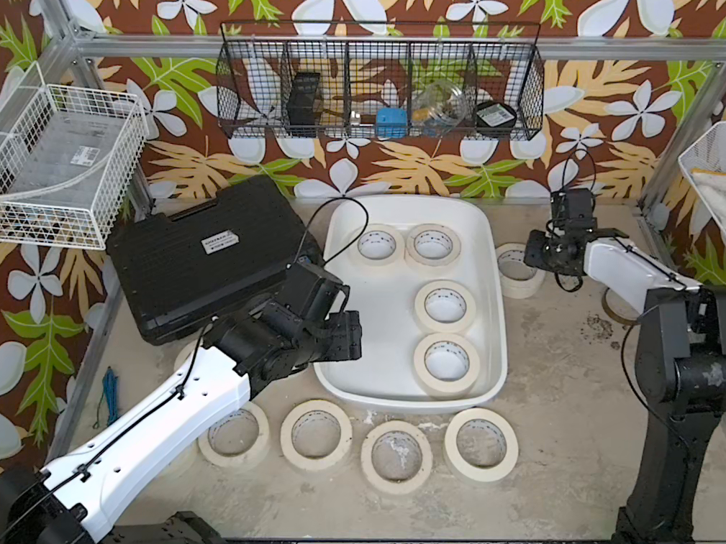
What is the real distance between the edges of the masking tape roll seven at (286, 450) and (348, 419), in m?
0.112
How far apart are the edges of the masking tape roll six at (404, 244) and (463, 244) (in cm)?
12.2
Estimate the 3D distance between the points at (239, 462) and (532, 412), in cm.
49.7
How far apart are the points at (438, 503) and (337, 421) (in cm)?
20.2
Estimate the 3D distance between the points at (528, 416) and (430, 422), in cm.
17.0
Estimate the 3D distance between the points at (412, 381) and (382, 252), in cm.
29.5
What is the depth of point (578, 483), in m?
0.838
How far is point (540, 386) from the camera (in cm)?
95.2
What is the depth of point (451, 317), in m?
1.030
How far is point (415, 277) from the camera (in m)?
1.097
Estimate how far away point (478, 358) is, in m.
0.935
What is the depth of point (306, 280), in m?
0.590
